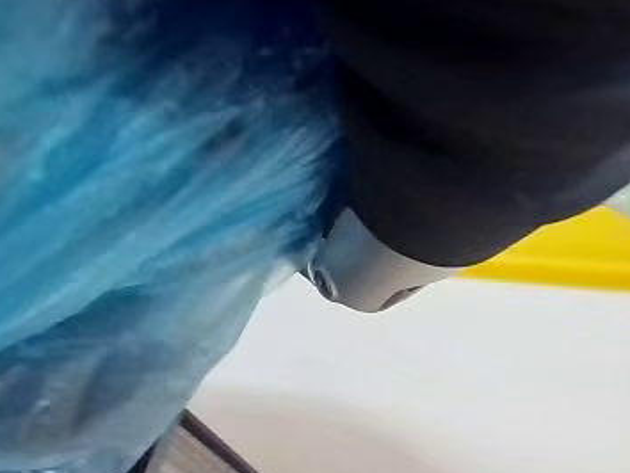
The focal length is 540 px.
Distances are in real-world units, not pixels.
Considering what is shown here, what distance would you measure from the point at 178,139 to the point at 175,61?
0.48 inches

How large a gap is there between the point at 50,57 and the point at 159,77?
0.019m

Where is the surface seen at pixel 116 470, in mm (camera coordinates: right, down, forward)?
(-49, 57, 134)

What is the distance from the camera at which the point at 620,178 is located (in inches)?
3.57

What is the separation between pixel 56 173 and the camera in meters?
0.082

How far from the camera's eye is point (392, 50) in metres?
0.072

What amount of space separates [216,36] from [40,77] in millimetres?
30

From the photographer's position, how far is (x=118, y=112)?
3.27 inches

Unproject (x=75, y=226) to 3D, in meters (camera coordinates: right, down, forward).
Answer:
(-0.038, -0.002, 0.084)

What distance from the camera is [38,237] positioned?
0.083m

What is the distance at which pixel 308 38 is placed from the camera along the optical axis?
8.2 cm

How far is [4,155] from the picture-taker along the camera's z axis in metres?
0.082

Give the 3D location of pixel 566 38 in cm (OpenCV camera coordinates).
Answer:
(2.8, -2.2, 6.1)

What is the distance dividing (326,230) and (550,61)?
52 millimetres

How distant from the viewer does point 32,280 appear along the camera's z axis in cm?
8.6

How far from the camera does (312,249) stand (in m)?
0.113
